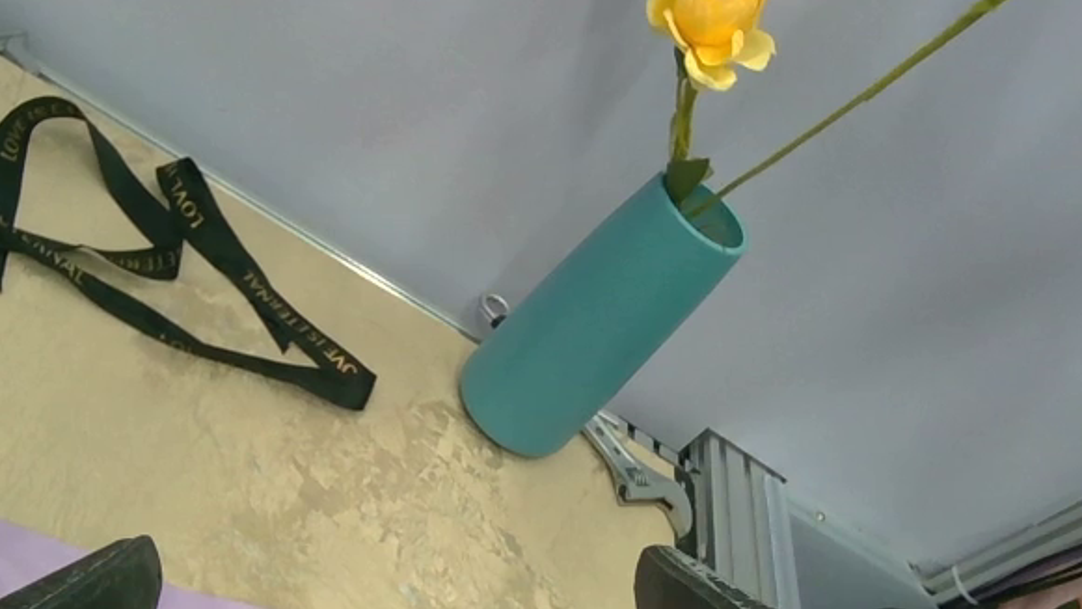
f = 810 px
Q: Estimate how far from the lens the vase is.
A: About 19.9 inches
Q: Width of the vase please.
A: About 3.3 inches
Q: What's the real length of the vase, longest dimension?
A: About 8.3 inches
